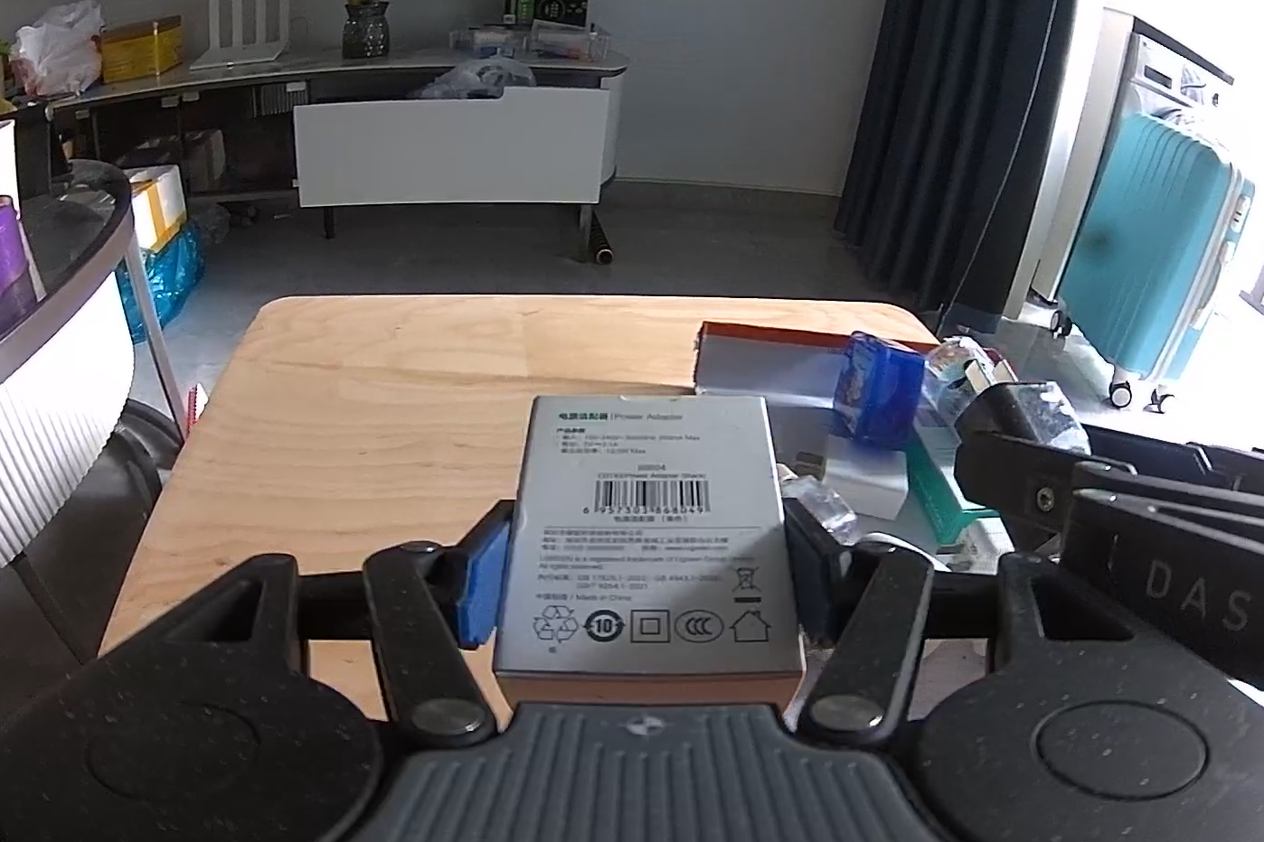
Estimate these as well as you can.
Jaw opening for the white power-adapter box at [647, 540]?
From the image, the width of the white power-adapter box at [647, 540] is estimated at 5.4 centimetres.
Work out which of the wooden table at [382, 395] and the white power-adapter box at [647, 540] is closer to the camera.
Weighing the wooden table at [382, 395] against the white power-adapter box at [647, 540] for camera distance, the nearer is the white power-adapter box.
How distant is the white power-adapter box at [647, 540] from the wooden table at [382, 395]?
The distance of the wooden table at [382, 395] from the white power-adapter box at [647, 540] is about 32.4 centimetres.
